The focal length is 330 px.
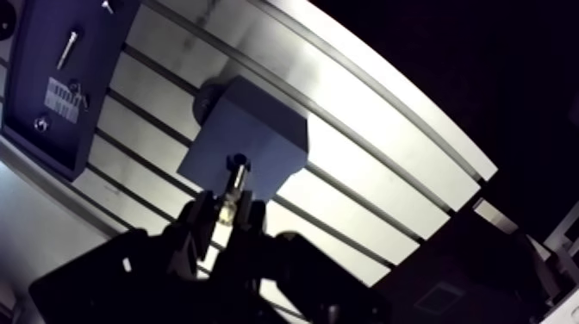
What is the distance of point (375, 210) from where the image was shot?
1.147ft

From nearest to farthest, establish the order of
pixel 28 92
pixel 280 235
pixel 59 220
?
1. pixel 280 235
2. pixel 28 92
3. pixel 59 220

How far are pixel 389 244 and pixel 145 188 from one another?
285mm

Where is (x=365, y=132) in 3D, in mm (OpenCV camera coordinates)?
(74, -36, 299)

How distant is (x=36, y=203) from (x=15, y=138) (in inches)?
4.25

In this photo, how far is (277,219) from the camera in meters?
0.354

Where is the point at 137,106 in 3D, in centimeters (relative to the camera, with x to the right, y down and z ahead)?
(-15.0, -6.5, 30.5)

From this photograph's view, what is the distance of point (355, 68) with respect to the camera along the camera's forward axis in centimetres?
27.9

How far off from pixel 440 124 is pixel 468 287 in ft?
6.455

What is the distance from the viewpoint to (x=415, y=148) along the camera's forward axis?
304 mm

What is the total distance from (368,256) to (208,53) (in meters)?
0.283

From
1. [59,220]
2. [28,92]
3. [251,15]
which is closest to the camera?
[251,15]

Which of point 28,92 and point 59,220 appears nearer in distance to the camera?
point 28,92

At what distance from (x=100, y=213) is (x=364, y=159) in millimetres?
324

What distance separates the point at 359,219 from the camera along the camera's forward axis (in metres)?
0.348

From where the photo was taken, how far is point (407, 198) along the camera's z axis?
0.332 meters

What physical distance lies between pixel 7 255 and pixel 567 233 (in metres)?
2.535

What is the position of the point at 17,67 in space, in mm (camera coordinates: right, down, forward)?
(-300, -116, 265)

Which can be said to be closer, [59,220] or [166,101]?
[166,101]

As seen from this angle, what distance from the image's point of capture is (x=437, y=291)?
1795 millimetres

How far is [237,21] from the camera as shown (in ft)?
0.842

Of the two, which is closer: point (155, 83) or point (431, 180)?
point (155, 83)

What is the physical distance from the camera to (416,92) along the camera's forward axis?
0.277 meters
